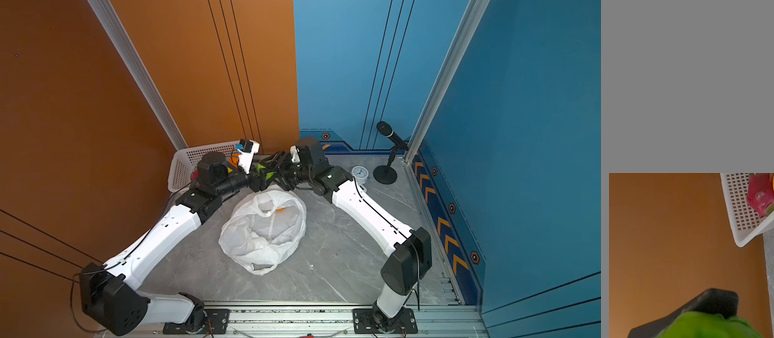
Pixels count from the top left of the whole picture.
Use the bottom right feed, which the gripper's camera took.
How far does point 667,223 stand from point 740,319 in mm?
573

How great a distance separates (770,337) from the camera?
2.241 feet

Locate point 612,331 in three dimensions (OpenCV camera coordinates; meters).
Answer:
(-0.202, 0.188, 0.592)

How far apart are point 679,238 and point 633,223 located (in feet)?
0.421

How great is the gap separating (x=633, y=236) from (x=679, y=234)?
0.413ft

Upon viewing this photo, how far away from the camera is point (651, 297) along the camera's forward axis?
0.620 m

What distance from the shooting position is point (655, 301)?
620 mm

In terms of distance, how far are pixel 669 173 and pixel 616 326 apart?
426 mm

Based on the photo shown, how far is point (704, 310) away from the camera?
0.094 meters

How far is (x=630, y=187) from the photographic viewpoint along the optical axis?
2.073 ft

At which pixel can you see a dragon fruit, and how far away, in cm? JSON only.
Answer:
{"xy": [761, 189], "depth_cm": 48.7}

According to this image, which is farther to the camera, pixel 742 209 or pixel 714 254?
pixel 714 254

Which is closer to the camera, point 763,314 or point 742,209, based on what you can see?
point 742,209

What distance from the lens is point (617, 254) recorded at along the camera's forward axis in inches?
24.04

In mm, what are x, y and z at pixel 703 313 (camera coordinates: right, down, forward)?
(5, 22, 88)

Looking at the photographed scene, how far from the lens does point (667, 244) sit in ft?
2.101

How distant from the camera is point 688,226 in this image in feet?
2.158
